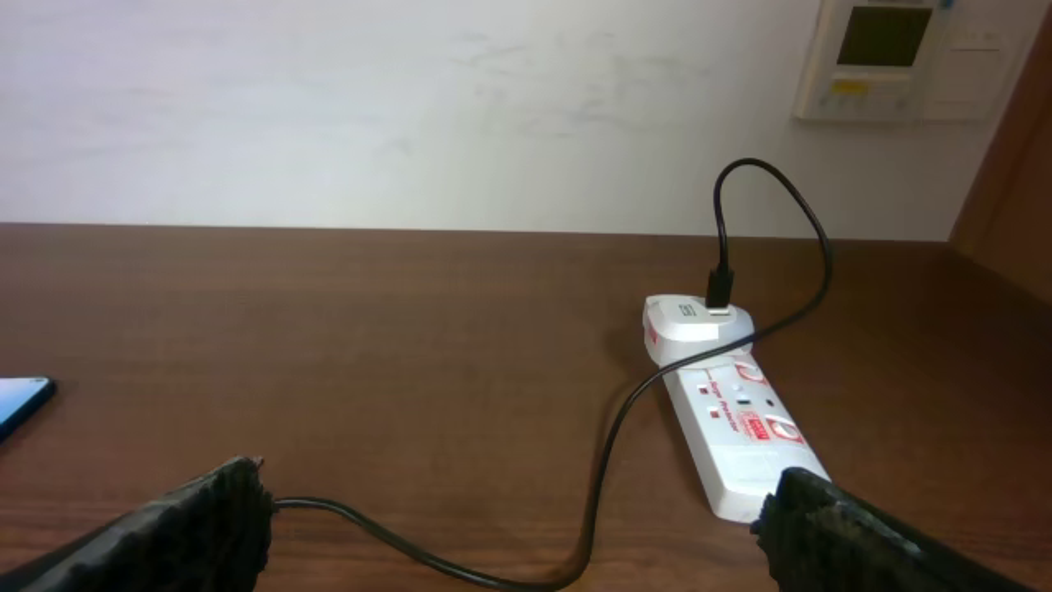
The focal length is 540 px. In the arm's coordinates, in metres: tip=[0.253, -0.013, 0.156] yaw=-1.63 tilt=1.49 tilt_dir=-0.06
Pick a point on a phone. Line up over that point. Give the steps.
Phone: pixel (27, 393)
Going straight down, the gripper lands: below the image
Offset right in the image: about -0.317 m
Offset up in the image: about 0.200 m
Image right, in the arm's axes = (cos(yaw), sin(yaw)) = (cos(-1.63), sin(-1.63)) = (-0.059, -0.998)
Image up, in the arm's axes = (-sin(yaw), cos(yaw)) = (0.998, -0.059)
Move = offset right * image right + offset up * image up = -0.317 * (-0.059, -0.998) + 0.200 * (0.998, -0.059) = (0.218, 0.305) m
Target = tip + move = (0.253, -0.013) + (0.218, 0.305) = (0.471, 0.292) m
Length of the move = sqrt(0.218^2 + 0.305^2) = 0.375 m
Lined up before moving (within 0.02 m)? 0.375 >= 0.02, so no
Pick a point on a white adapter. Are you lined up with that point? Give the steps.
White adapter: pixel (747, 443)
Going straight down, the gripper lands: below the image
Offset right in the image: about 0.133 m
Offset up in the image: about 0.159 m
Image right, in the arm's axes = (cos(yaw), sin(yaw)) = (cos(-1.63), sin(-1.63)) = (-0.059, -0.998)
Image up, in the arm's axes = (-sin(yaw), cos(yaw)) = (0.998, -0.059)
Move = offset right * image right + offset up * image up = 0.133 * (-0.059, -0.998) + 0.159 * (0.998, -0.059) = (0.151, -0.142) m
Target = tip + move = (0.253, -0.013) + (0.151, -0.142) = (0.404, -0.155) m
Length of the move = sqrt(0.151^2 + (-0.142)^2) = 0.207 m
Lined up (within 0.02 m)? 0.207 >= 0.02, so no
